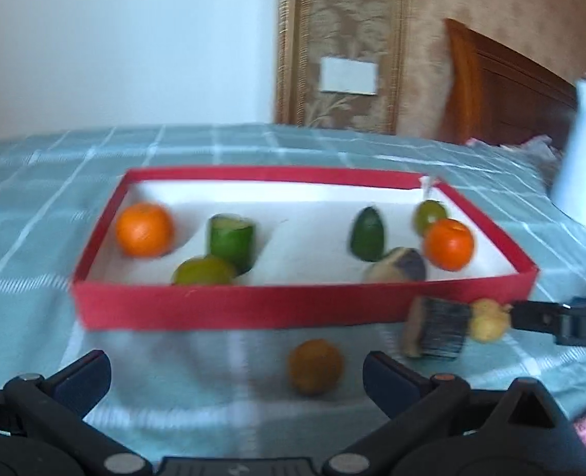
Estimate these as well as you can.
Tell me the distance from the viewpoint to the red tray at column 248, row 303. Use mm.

The camera is 197 mm from the red tray at column 248, row 303.

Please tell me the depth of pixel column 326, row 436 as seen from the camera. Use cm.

Somewhere near 15.3 cm.

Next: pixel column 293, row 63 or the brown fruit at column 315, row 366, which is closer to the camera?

Going with the brown fruit at column 315, row 366.

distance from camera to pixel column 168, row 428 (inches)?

Close to 5.7 in.

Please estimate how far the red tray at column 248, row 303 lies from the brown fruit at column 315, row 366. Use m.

Around 0.051 m, point to point.

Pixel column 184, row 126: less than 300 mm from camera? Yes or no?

no

